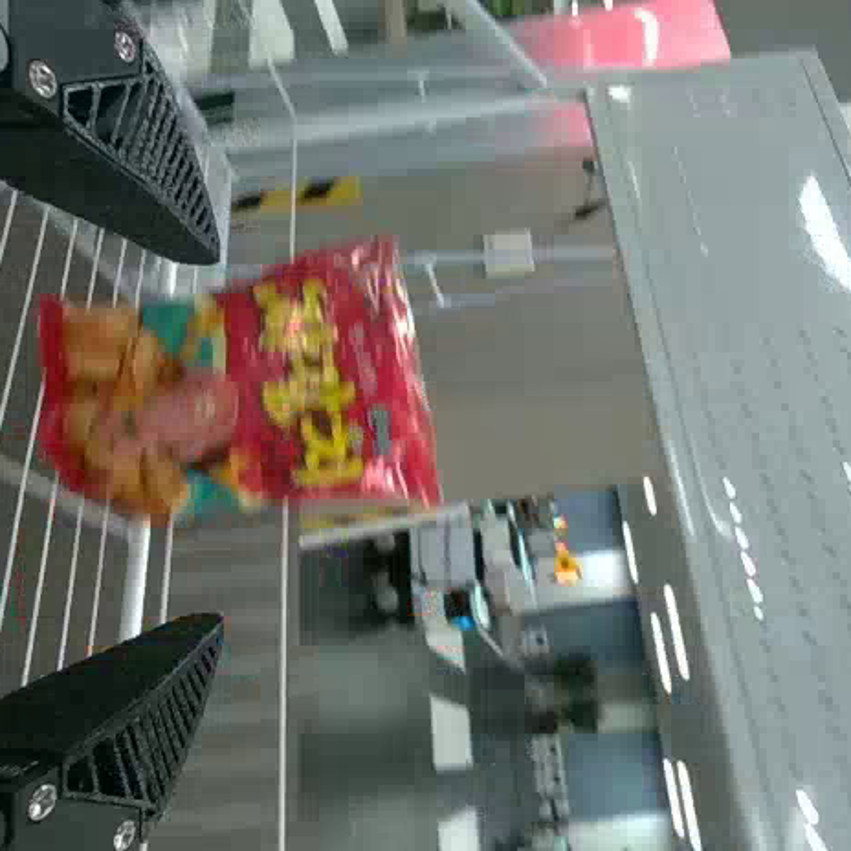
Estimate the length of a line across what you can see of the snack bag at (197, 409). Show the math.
True span ≈ 21.8 cm
Edges: (40, 439), (419, 369)
Span in pixels = sqrt((419 - 40)^2 + (439 - 369)^2) = 385 px
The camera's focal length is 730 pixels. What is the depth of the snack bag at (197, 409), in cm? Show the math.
Depth = focal length * true span / span in pixels = 730 * 21.8 / 385 = 41.3 cm
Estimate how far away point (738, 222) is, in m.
0.523
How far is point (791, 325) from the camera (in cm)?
48.5
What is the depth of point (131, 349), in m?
0.411
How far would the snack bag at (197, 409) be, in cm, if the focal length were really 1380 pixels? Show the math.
Depth = focal length * true span / span in pixels = 1380 * 21.8 / 385 = 78.1 cm
